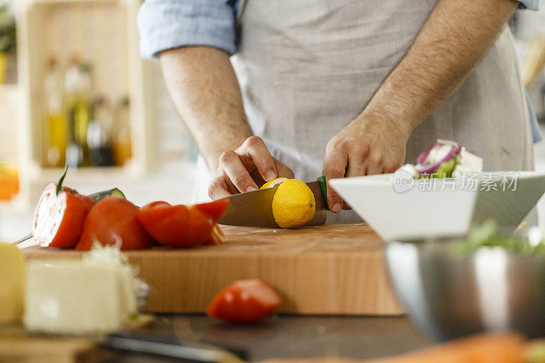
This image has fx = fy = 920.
Question: As seen in the photo, which lies farther from the camera: the glass bottle at (x=77, y=112) or the chef's knife at (x=263, y=209)? Answer in JSON.
Answer: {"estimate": "glass bottle"}

Question: Quick check: the sliced tomato at (x=114, y=226) wider than 3 cm? Answer in JSON.
Answer: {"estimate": true}

Question: Could you tell me the width of the chef's knife at (x=263, y=209)? In centimetres, please. Answer in JSON.
Answer: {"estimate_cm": 5.0}

Question: Is the glass bottle at (x=77, y=112)'s width bigger than 5 cm? Answer in JSON.
Answer: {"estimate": true}

Question: how long is the white cheese block at (x=76, y=298)
In centimetres, please. Answer in JSON.
Answer: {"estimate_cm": 8.5}

Question: Which would be longer on a tape measure, the glass bottle at (x=77, y=112) or the red tomato at (x=176, y=224)? Answer in JSON.
Answer: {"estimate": "glass bottle"}

